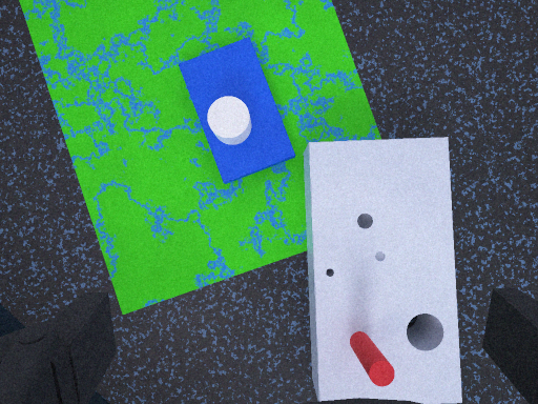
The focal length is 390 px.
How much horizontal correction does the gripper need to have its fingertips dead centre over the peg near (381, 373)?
7 centimeters
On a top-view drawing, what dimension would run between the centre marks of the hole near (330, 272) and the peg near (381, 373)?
5 centimeters
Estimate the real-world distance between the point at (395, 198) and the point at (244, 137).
11 centimeters
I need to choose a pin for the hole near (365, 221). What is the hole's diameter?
1 centimeter
